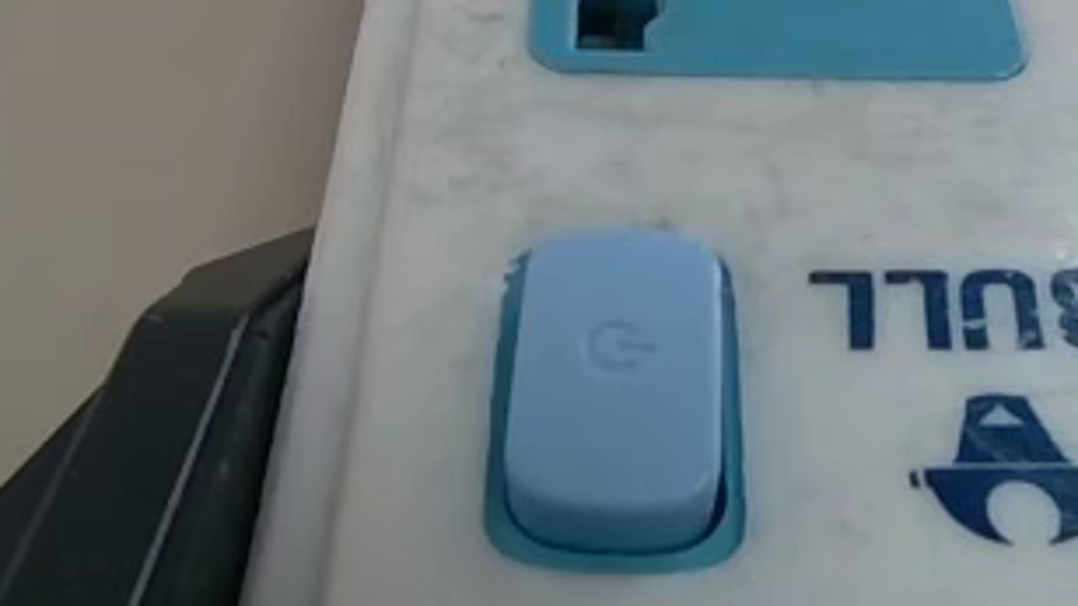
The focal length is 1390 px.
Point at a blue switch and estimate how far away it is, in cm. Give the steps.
Position in the image: (617, 390)
Opposite edges: (616, 232), (616, 569)
Size in pixels = 569 - 232 = 337 px
True size ≈ 1.8 cm
Distance = focal length * true size / size in pixels = 1390 * 1.8 / 337 = 7.4 cm
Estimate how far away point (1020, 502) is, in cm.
6.9
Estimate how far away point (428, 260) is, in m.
0.079
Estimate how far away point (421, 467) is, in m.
0.069
